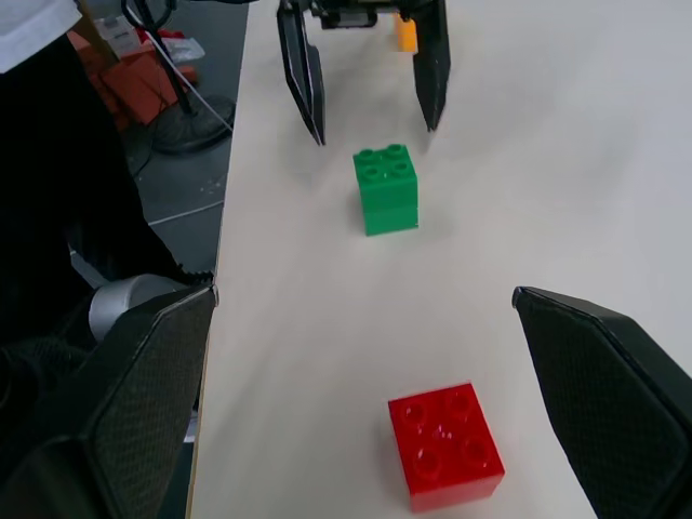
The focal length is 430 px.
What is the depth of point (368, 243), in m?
0.24
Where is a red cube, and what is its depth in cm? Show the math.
Position in the image: (448, 453)
Endpoints: (400, 457), (491, 437)
Apparent span = √((491 − 400)² + (457 − 437)²) = 93 px
True span ≈ 3.0 cm
Distance from the camera = focal length × true span / apparent span = 430 × 3.0 / 93 = 13.9 cm
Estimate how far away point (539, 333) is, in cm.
9.0
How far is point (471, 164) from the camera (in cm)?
26.6
